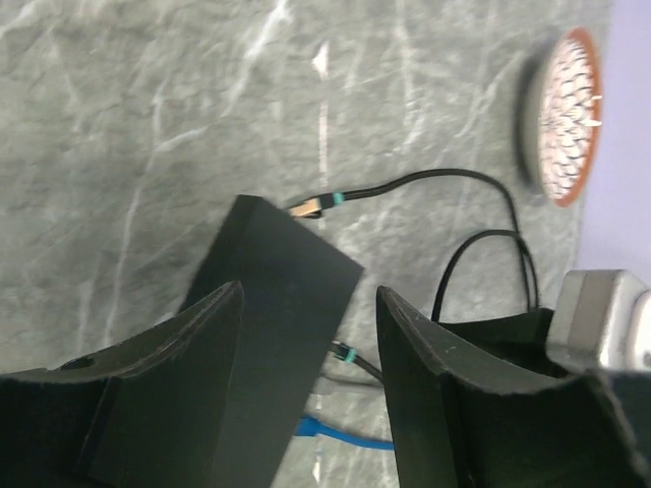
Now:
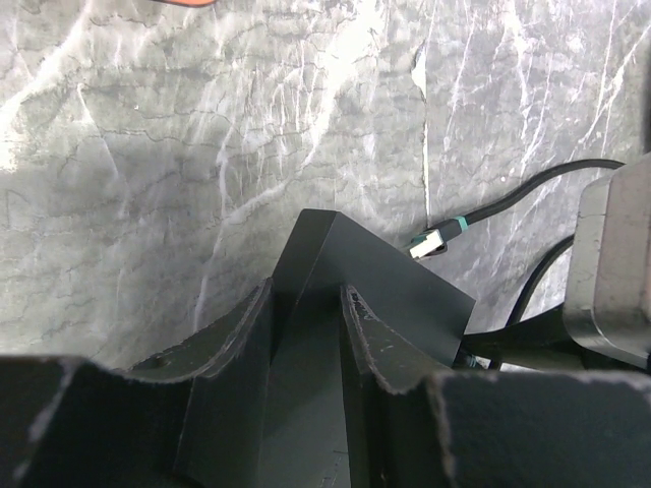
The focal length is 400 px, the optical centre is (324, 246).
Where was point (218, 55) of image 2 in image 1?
[159, 22]
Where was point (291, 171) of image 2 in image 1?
[211, 119]
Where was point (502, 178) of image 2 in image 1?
[388, 154]
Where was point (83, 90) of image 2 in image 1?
[53, 32]
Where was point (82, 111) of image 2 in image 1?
[51, 47]
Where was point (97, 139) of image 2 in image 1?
[61, 70]
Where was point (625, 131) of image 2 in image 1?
[495, 135]
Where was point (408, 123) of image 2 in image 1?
[309, 98]
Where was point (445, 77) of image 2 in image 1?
[341, 67]
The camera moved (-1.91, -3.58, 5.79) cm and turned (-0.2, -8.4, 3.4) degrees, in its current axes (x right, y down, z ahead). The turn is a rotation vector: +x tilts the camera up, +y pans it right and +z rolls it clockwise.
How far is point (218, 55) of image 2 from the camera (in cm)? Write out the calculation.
In image 1: (159, 22)
Lens distortion: small
Corrected for the turn = (159, 22) rotated by (0.2, 8.4, -3.4) degrees = (212, 39)
Shift in y = 39 - 55 = -16 px
Pixels from centre = 39 - 246 = -207 px
Depth = (focal length * move down - pixels from centre * move ahead) / shift = (400 * (-3.58) - (-207) * 5.79) / (-16) = (-1432 - (-1198.53)) / (-16) = -233.47 / (-16) = 14.6 cm
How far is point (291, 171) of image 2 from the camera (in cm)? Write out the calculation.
In image 1: (211, 119)
Lens distortion: small
Corrected for the turn = (211, 119) rotated by (0.2, 8.4, -3.4) degrees = (265, 126)
Shift in y = 126 - 171 = -45 px
Pixels from centre = 126 - 246 = -120 px
Depth = (focal length * move down - pixels from centre * move ahead) / shift = (400 * (-3.58) - (-120) * 5.79) / (-45) = (-1432 - (-694.8)) / (-45) = -737.2 / (-45) = 16.4 cm
